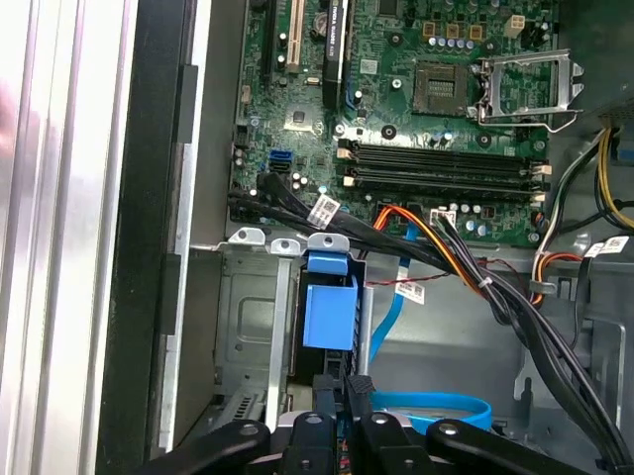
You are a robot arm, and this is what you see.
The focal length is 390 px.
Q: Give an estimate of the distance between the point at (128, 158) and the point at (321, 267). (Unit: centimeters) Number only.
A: 8.7
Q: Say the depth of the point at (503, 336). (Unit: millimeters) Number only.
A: 320
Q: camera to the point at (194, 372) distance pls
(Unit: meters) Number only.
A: 0.250
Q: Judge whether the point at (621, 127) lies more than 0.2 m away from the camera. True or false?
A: true
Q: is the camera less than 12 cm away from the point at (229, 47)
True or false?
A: false
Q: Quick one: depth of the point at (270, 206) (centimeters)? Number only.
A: 25.8
